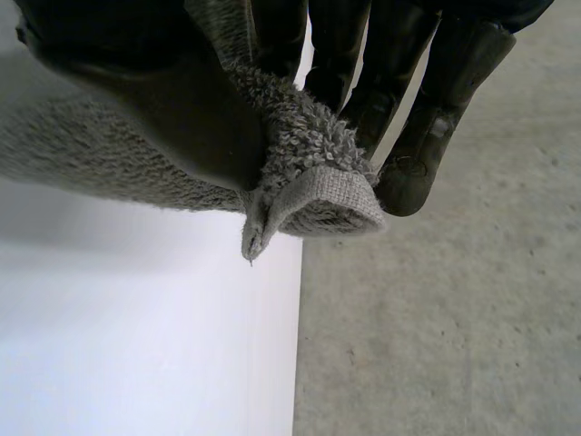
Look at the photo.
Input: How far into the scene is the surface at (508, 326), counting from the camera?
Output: Around 553 millimetres.
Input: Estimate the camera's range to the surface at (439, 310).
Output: Around 599 millimetres.
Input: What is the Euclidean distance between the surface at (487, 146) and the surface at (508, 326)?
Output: Around 295 millimetres.
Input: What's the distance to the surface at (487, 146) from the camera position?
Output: Around 604 millimetres.
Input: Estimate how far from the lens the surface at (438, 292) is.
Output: Around 604 millimetres.
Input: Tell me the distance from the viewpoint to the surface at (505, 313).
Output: Around 558 millimetres.
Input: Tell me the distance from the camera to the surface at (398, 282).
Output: Around 634 millimetres.
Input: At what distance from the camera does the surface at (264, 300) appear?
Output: Around 611 millimetres.
